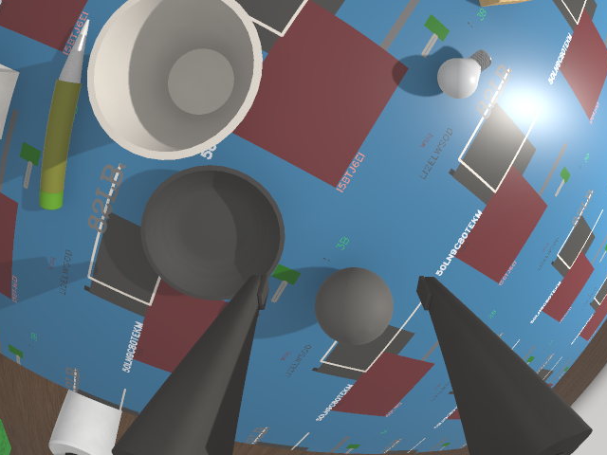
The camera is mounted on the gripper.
If you measured straight from the marker at pixel x=61, y=126 to the ball at pixel x=354, y=306 with a ruler, what would you get in metres? Digits only.
0.215
Determine whether the bowl at pixel x=211, y=231 is positioned at a distance of less than 0.1 m from the camera. Yes or no?
no
Does the surface at x=386, y=162 lie beyond 0.3 m of the camera? Yes or no?
no
Is distance camera to the bulb at pixel x=462, y=74 smaller than 0.09 m? Yes or no?
no
Give me the range from the camera to the cup at pixel x=174, y=75. Use metres. Digits only.
0.163
what is distance of the ball at pixel x=354, y=306 to the camera
Use metres. Digits only.
0.193
Next: the surface at x=441, y=244 or the marker at pixel x=61, y=126, which is closer to the camera?
marker at pixel x=61, y=126
Is the surface at x=439, y=418 further away from the camera than the surface at x=263, y=118? Yes or no?
yes
